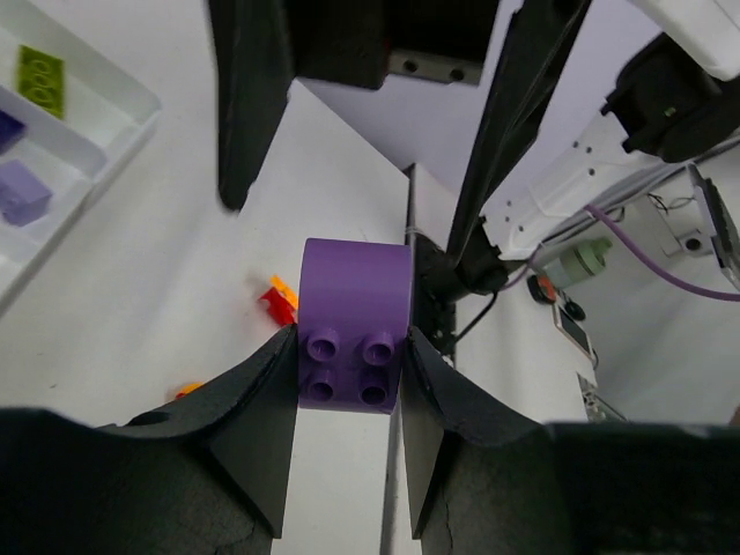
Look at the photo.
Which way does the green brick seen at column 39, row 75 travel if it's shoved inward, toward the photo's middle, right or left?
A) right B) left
A)
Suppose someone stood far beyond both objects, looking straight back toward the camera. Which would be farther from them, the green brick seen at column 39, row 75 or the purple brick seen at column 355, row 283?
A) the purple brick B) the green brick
A)
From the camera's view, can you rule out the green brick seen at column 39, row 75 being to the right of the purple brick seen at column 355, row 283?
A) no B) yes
B)
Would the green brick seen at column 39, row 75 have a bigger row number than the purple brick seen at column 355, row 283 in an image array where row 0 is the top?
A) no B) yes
A)
